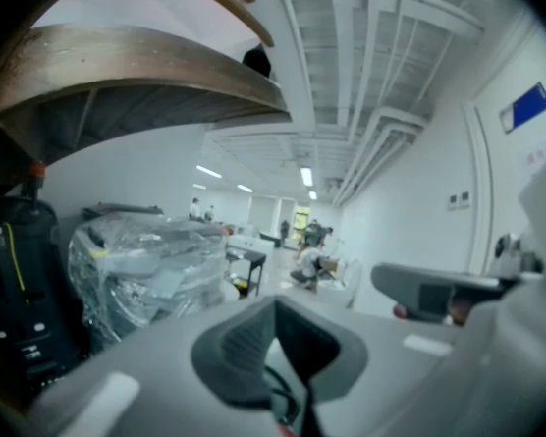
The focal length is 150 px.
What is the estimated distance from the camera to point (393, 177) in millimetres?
1577

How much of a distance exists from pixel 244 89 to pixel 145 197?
1.482 meters

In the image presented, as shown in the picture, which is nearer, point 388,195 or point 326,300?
point 388,195

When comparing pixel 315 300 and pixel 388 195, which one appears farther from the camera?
pixel 315 300

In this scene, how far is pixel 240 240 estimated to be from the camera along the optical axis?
471.1 cm

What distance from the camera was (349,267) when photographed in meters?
2.531

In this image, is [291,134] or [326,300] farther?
[326,300]

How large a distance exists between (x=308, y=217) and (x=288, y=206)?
73.3 centimetres

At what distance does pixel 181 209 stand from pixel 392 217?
2.735 m

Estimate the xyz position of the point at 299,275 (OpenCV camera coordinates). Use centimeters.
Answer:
(58.2, 127.1, 314.4)

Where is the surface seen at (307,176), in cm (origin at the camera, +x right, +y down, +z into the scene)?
(75.7, -92.1, 311.8)

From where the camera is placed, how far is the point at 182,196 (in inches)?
72.96

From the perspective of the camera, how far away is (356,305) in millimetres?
1922

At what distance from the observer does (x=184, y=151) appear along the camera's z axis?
5.591ft

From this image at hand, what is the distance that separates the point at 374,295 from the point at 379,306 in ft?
0.748

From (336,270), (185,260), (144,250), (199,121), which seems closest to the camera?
(144,250)

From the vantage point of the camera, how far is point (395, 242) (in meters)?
1.325

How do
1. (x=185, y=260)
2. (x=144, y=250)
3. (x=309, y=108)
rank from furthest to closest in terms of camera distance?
(x=309, y=108) > (x=185, y=260) > (x=144, y=250)

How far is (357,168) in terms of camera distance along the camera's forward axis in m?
2.282

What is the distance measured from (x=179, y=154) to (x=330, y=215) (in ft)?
13.627

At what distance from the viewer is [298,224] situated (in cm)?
465.4

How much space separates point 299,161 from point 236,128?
1664 mm

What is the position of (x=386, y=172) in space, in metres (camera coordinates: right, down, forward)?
(1.650, -0.682, 1.810)
